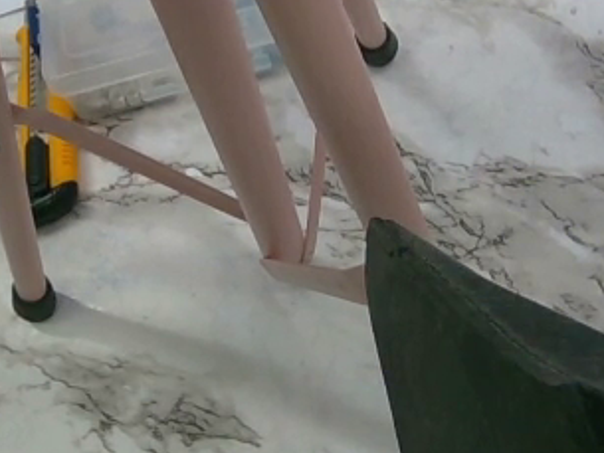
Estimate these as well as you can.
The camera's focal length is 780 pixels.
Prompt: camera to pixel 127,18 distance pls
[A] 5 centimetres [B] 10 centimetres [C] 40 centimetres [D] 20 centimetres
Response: [C]

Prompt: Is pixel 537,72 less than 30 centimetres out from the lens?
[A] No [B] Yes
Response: [A]

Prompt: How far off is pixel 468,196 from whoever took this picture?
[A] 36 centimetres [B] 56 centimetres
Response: [A]

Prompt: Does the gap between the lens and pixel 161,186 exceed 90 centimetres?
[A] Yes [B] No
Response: [B]

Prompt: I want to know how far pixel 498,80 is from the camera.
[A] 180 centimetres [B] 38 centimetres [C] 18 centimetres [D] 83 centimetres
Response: [B]

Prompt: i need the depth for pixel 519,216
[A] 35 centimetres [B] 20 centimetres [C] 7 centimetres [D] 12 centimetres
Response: [A]

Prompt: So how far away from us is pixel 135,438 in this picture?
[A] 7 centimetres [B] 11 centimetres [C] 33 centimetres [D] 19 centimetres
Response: [C]

